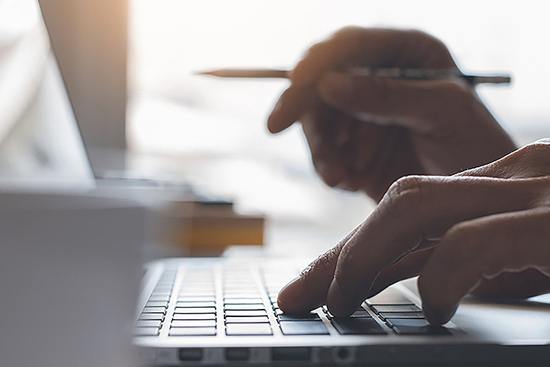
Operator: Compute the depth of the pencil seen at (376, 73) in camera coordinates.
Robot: Approx. 367 mm.
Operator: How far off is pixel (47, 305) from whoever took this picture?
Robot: Approx. 126 mm.
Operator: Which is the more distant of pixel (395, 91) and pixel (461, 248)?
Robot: Pixel (395, 91).
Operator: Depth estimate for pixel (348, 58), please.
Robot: Approx. 376 mm.
